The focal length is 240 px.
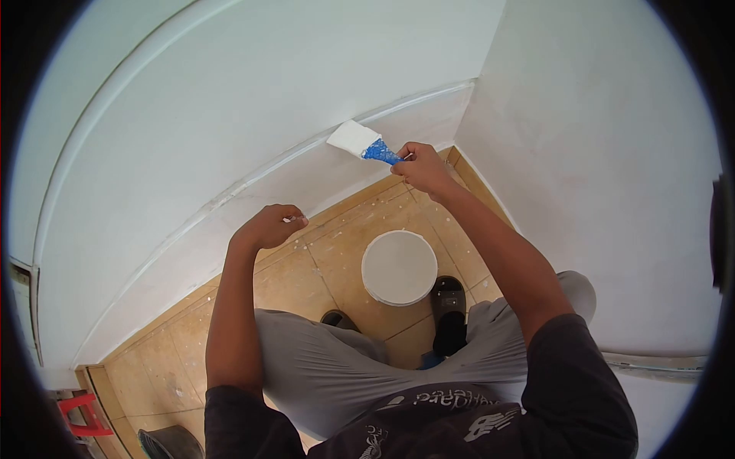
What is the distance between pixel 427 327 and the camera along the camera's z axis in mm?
684

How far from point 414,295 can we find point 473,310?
184mm

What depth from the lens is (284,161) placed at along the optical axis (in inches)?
17.58

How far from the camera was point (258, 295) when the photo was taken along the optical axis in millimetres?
744

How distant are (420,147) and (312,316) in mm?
602

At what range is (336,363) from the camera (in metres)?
0.357

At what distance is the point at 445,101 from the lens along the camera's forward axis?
515 millimetres

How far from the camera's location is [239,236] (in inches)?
12.39

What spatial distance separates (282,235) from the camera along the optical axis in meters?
0.349

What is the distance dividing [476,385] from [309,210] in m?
0.605

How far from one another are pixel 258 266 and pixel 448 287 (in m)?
0.644

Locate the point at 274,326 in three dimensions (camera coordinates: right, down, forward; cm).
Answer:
(-15.6, 15.3, 34.6)

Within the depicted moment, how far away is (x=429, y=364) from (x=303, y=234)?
0.597 meters

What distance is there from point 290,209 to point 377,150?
0.190 m

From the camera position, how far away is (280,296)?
73.9 centimetres

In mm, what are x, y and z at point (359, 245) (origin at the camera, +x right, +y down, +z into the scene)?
(-30, 37, 768)

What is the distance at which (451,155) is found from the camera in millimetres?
795

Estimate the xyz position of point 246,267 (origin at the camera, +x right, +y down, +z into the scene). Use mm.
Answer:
(-175, 47, 302)
